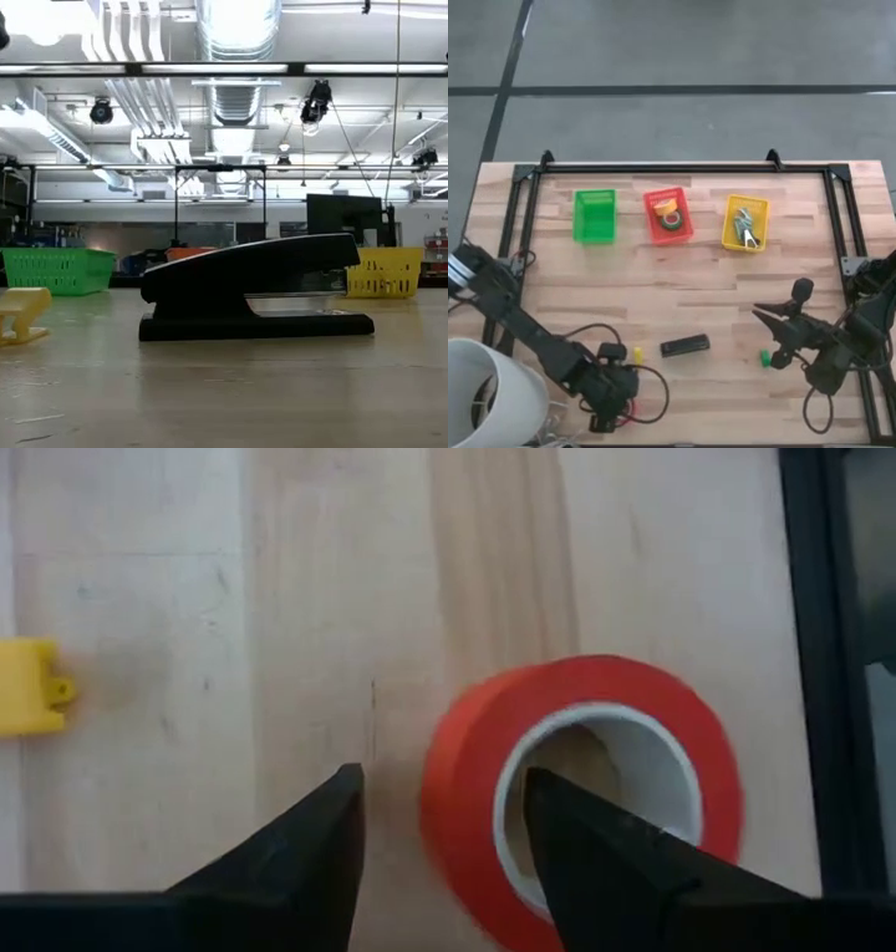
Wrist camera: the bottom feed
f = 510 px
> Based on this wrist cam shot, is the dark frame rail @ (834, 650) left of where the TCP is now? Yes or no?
no
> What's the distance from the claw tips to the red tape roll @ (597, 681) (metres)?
I'd put it at 0.038m.
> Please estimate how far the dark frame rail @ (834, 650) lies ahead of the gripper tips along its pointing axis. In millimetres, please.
Something like 39mm.
